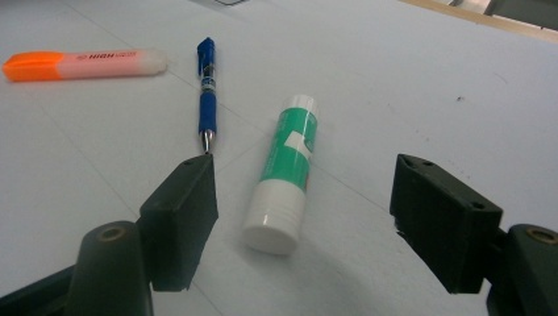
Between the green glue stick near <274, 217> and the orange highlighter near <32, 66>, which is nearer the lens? It looks like the green glue stick is nearer.
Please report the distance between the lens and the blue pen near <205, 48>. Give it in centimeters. The camera is 24.9 cm from the blue pen near <205, 48>.
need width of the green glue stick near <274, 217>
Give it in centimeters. I'd say 2.2 cm.
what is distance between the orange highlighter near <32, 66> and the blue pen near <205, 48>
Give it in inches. Approximately 5.2 in.
